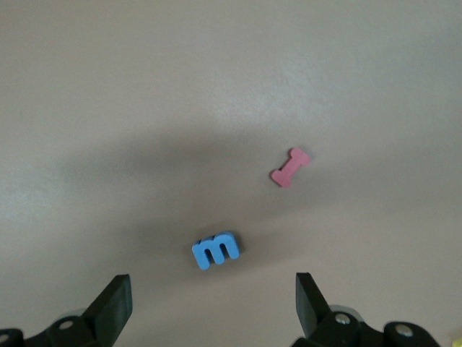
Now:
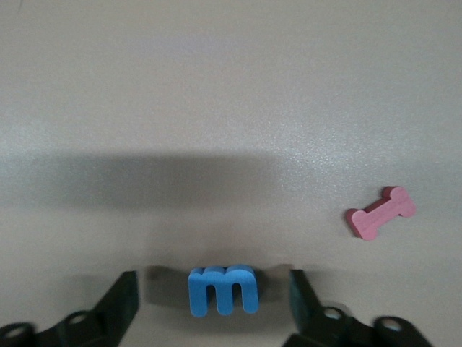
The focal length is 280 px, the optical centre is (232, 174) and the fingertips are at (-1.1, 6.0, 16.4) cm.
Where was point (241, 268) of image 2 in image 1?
[222, 233]
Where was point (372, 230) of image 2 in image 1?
[287, 180]
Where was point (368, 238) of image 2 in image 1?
[286, 186]
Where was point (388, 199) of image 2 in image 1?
[291, 158]
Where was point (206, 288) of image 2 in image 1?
[204, 251]
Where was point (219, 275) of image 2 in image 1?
[209, 242]
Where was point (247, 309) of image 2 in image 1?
[233, 256]
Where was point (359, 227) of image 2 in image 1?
[279, 181]
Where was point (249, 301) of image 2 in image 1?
[232, 252]
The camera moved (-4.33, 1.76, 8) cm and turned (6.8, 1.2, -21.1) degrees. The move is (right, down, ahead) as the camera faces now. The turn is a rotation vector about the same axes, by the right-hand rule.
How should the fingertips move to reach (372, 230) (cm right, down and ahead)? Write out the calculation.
Match in image 1: (287, 180)
Lens distortion: small
Without the rotation = (287, 180) rotated by (-6.8, -1.2, 21.1) degrees = (270, 231)
Disparity in x = 270 - 372 = -102 px
Pixels from centre = 270 - 232 = 38 px
Depth = (focal length * move right - pixels from centre * move ahead) / disparity = (280 * (-4.33) - 38 * 8) / (-102) = (-1212.4 - 304) / (-102) = -1516.4 / (-102) = 14.9 cm
Right of the camera = (x - centre x) * depth / focal length = (372 - 232) * 14.9 / 280 = 7.5 cm
Down from the camera = (y - centre y) * depth / focal length = (230 - 174) * 14.9 / 280 = 3.0 cm
From the fingertips = (right, down, depth) - fingertips = (7.5, 3.0, 14.9) - (-1.1, 6.0, 16.4) = (8.6, -3.0, -1.5) cm
Would closing now pinch that exact spot? no
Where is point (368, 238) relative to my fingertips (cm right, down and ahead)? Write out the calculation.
Match in image 1: (286, 186)
Lens distortion: small
Without the rotation = (286, 186) rotated by (-6.8, -1.2, 21.1) degrees = (267, 237)
Disparity in x = 267 - 368 = -101 px
Pixels from centre = 267 - 232 = 35 px
Depth = (focal length * move right - pixels from centre * move ahead) / disparity = (280 * (-4.33) - 35 * 8) / (-101) = (-1212.4 - 280) / (-101) = -1492.4 / (-101) = 14.8 cm
Right of the camera = (x - centre x) * depth / focal length = (368 - 232) * 14.8 / 280 = 7.2 cm
Down from the camera = (y - centre y) * depth / focal length = (238 - 174) * 14.8 / 280 = 3.4 cm
From the fingertips = (right, down, depth) - fingertips = (7.2, 3.4, 14.8) - (-1.1, 6.0, 16.4) = (8.3, -2.6, -1.6) cm
Would closing now pinch that exact spot? no
